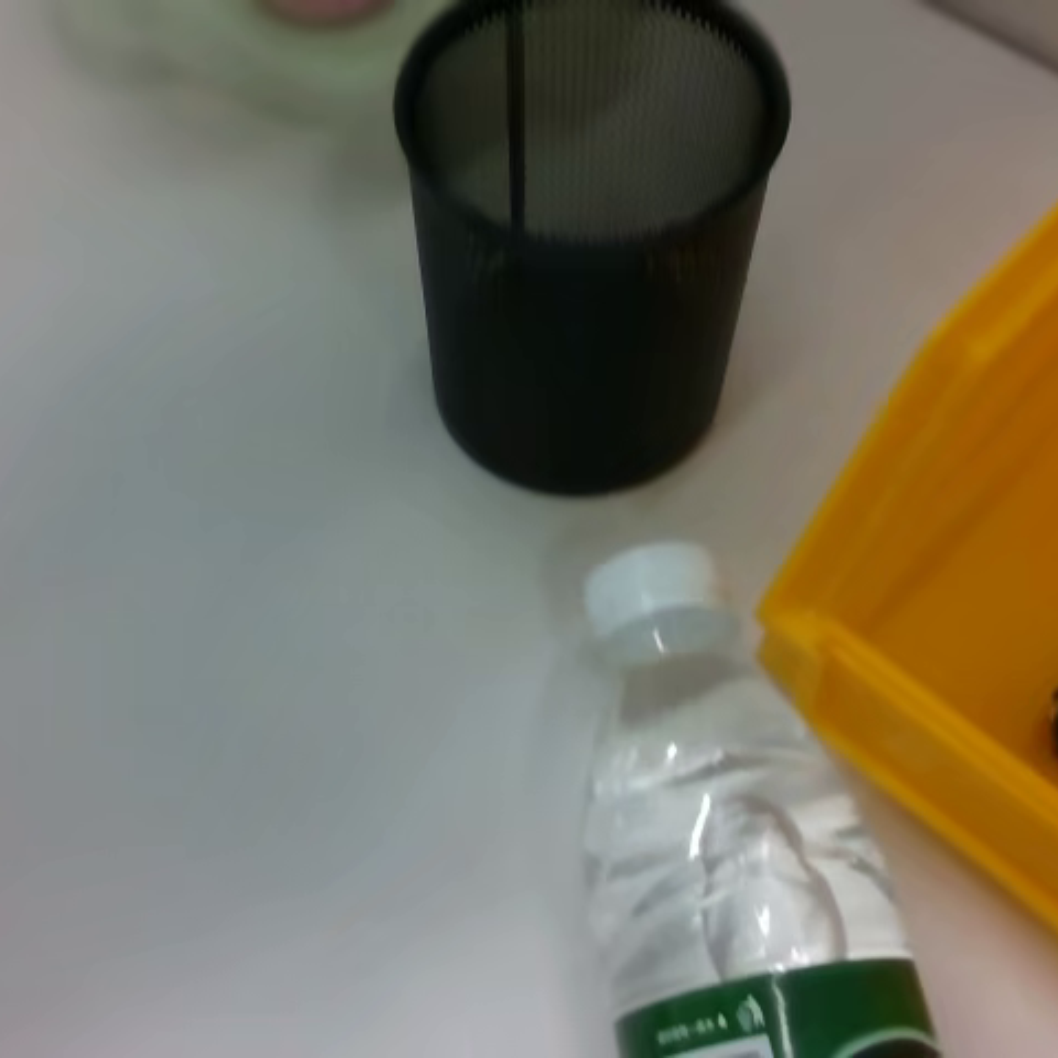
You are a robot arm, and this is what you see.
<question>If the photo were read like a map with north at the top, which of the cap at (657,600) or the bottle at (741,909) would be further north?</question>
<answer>the cap</answer>
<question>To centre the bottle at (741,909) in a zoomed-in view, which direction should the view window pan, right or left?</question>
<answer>right</answer>
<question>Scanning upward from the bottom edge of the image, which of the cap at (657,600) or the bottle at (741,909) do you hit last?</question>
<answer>the cap</answer>
